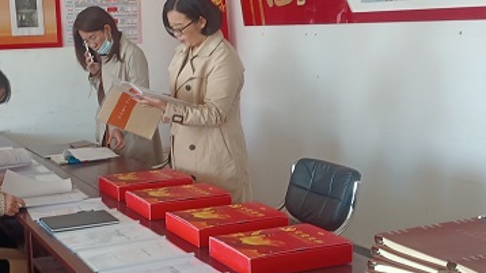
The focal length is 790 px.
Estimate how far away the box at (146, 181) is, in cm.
328.7
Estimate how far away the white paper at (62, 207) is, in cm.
302.2
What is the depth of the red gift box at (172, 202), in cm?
296.5
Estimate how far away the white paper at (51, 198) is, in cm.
321.5
